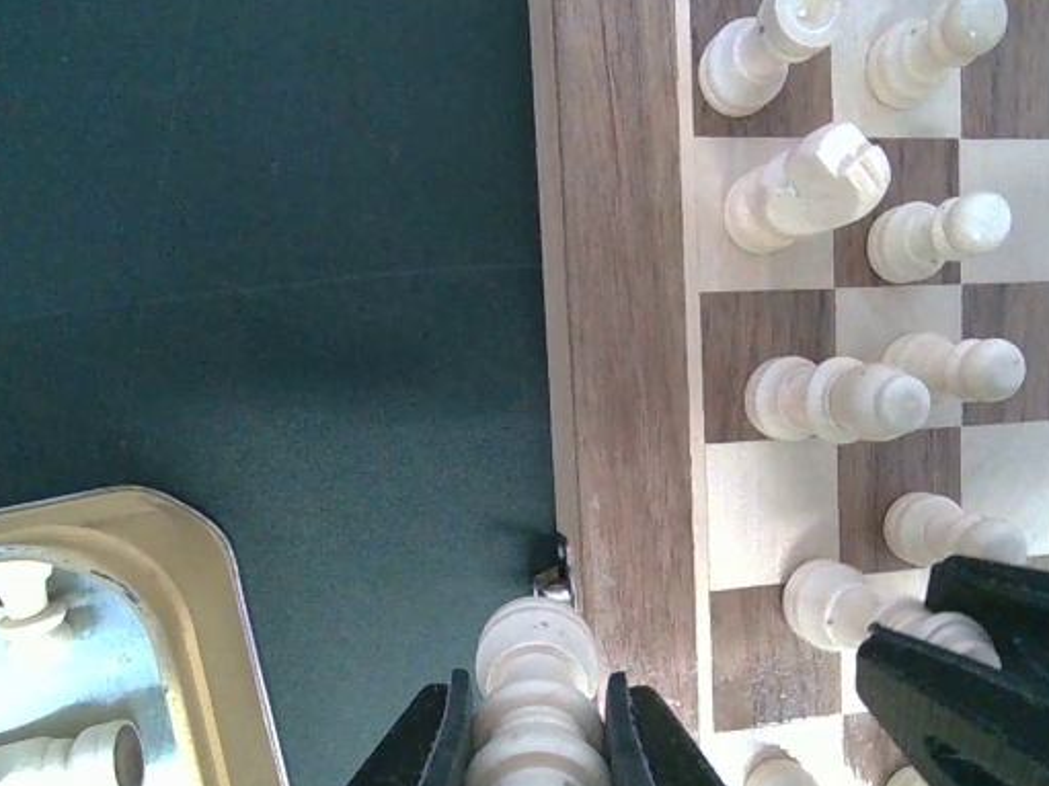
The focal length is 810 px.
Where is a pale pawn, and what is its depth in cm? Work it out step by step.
Position in the image: (914, 54)
Opposite edges: (918, 19), (956, 68)
Span in pixels = sqrt((956 - 918)^2 + (68 - 19)^2) = 62 px
Physical span ≈ 1.2 cm
Depth = focal length * physical span / span in pixels = 810 * 1.2 / 62 = 15.7 cm
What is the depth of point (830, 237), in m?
0.165
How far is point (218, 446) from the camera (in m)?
0.169
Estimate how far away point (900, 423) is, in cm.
12.6
